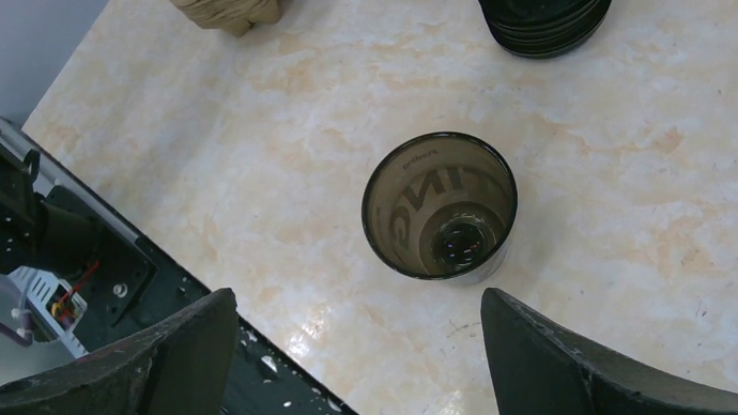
Measure how far the brown cup carrier @ (228, 1) is from the gripper's fingertips. (in meters) A rough figure will do.
Answer: 0.39 metres
